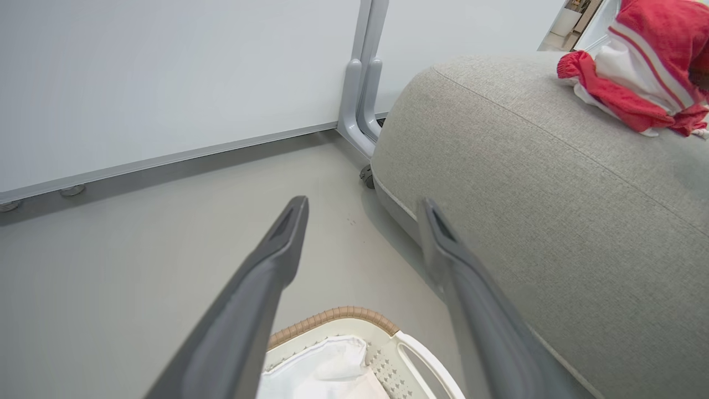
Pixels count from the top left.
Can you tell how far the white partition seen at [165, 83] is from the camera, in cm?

41.8cm

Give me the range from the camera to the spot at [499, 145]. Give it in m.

0.327m

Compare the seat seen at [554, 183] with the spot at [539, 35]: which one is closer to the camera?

the seat seen at [554, 183]

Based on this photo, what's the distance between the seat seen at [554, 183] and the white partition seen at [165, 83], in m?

0.556m

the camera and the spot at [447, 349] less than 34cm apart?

no

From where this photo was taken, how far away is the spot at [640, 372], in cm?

26.3cm

